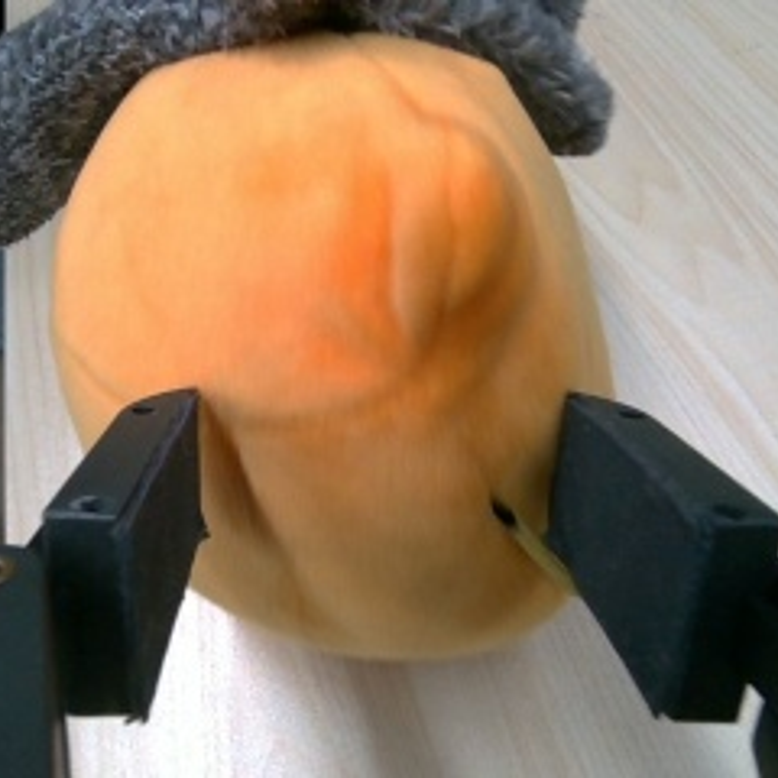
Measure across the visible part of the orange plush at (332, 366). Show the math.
Actual span ~ 10.9 cm
Edge pixels: (273, 46), (387, 657)
Span in the image = sqrt((387 - 273)**2 + (657 - 46)**2) = 622 px
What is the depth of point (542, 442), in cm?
9.9
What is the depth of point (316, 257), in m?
0.09
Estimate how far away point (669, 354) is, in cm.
22.5
